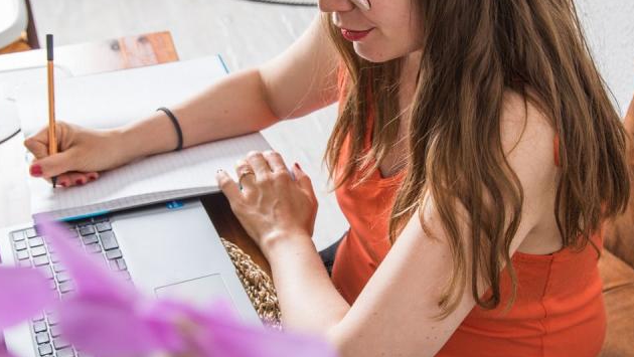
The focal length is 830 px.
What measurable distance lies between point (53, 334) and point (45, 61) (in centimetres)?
73

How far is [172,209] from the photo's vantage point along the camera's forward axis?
1069 mm

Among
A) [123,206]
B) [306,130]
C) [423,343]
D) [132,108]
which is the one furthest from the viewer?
[306,130]

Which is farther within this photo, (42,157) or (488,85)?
(42,157)

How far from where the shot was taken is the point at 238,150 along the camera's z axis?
4.03 ft

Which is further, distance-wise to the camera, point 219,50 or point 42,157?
point 219,50

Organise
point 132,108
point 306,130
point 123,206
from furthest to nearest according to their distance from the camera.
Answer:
point 306,130 > point 132,108 > point 123,206

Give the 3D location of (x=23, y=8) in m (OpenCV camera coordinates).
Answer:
(-0.66, -0.38, 1.87)

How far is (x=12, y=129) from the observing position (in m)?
1.29

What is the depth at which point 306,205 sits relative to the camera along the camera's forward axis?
1077mm

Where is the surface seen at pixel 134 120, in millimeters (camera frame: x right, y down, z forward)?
(-277, -89, 1263)

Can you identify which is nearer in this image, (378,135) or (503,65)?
(503,65)

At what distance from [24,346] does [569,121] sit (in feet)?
2.01

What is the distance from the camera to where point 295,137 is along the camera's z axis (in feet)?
8.81

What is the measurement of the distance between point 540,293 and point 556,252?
0.21ft

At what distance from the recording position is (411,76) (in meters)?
1.13

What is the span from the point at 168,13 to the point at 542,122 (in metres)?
2.85

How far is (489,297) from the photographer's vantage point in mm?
917

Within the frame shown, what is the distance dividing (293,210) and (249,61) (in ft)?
6.85

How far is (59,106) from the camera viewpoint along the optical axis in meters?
1.29

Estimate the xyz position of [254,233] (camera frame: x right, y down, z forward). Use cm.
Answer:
(-8, 7, 105)

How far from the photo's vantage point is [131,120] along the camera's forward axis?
4.16 ft

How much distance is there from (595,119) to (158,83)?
73 cm
